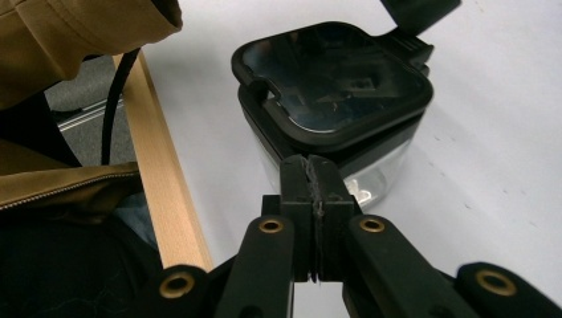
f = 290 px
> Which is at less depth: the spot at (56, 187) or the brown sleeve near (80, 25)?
The brown sleeve near (80, 25), I think.
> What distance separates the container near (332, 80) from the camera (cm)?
It's 12.7 cm away.
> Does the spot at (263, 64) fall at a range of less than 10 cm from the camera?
No
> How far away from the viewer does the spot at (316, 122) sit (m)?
I'd estimate 0.116 m.
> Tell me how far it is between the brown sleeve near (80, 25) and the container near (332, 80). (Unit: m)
Close to 0.185 m.
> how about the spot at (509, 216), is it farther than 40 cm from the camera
No
